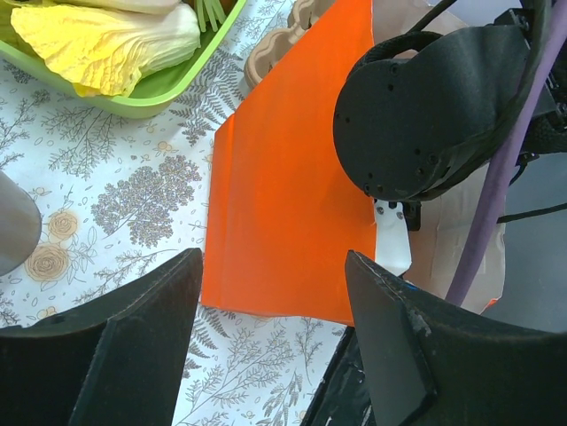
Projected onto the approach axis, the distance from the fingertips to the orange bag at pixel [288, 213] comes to 0.090 m.
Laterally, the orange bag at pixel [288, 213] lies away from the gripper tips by 0.010 m right.
